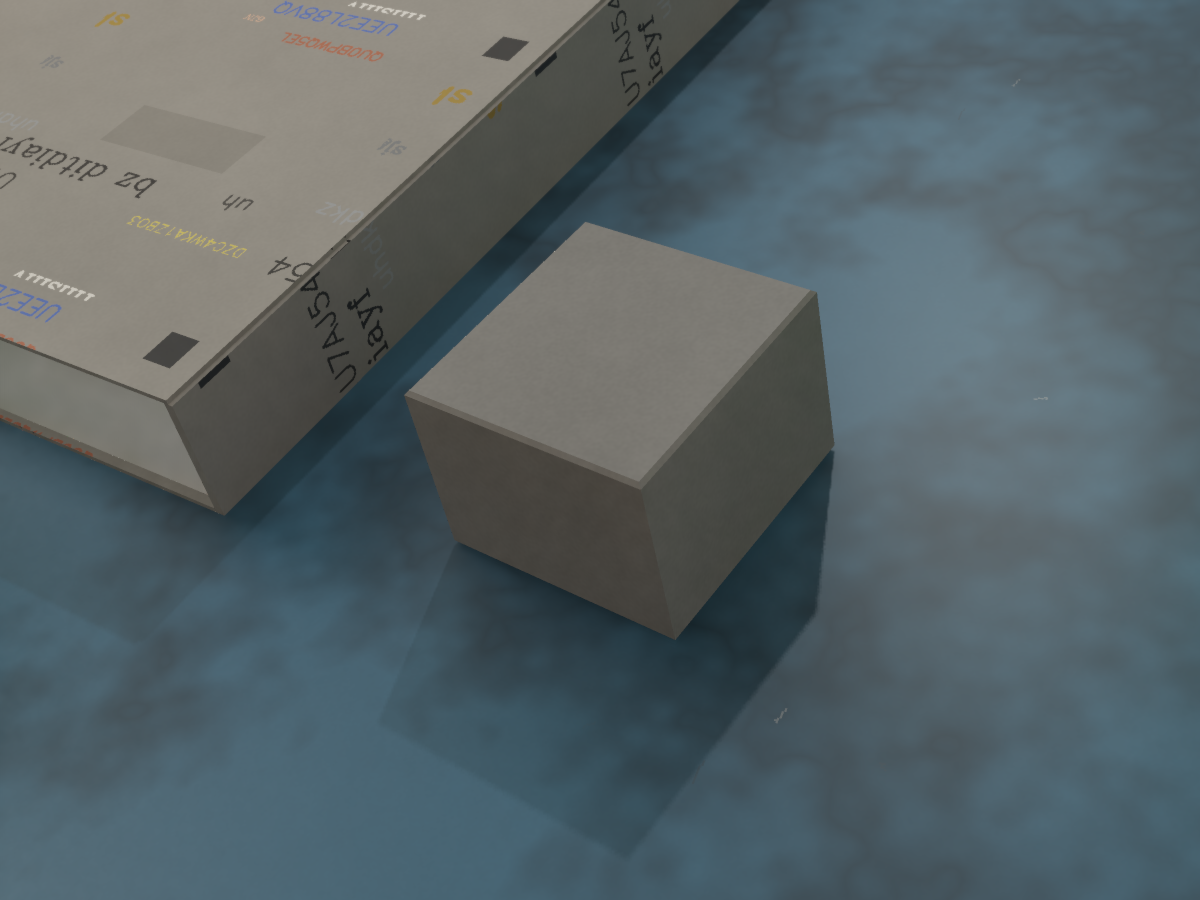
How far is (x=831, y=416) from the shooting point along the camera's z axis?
290 mm

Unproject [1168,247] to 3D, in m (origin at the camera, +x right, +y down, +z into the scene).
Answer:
(0.103, -0.037, 0.306)

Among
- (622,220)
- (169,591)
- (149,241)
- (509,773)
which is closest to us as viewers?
(509,773)

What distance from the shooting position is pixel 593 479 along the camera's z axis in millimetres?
243

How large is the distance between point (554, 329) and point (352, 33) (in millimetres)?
126

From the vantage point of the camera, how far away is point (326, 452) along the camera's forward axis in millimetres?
307

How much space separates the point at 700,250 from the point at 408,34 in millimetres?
81

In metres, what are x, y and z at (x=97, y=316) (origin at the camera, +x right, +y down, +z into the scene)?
(-0.090, -0.024, 0.302)

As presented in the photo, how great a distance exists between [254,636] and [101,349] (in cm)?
5.9

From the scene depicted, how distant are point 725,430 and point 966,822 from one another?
0.066 meters

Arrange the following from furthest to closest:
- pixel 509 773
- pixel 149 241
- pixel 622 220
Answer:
pixel 622 220 > pixel 149 241 > pixel 509 773

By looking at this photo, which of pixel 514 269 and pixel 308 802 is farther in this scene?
pixel 514 269

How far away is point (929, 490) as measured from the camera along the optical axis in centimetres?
27.4

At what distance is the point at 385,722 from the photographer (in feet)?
0.851

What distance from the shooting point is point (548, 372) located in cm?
25.8

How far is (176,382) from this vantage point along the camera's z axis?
0.284m

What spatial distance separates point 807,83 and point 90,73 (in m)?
0.155

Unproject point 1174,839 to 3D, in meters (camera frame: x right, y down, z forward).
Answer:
(0.075, 0.051, 0.222)

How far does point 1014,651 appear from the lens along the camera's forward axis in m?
0.248

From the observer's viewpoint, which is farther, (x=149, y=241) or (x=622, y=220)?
(x=622, y=220)

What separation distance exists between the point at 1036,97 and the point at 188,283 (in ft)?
0.570

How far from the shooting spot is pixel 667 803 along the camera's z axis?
24.0cm
